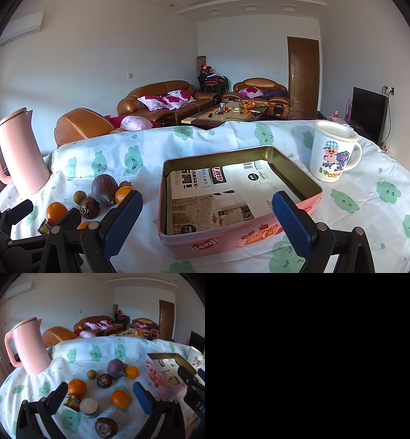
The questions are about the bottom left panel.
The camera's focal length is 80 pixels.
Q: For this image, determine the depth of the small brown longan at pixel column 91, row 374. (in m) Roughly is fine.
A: ~0.20m
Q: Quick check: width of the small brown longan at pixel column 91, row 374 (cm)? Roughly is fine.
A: ~3cm
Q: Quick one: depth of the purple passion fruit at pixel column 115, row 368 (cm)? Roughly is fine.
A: ~19cm
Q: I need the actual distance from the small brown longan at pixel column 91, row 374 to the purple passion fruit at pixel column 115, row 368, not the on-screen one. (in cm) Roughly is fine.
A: ~7cm
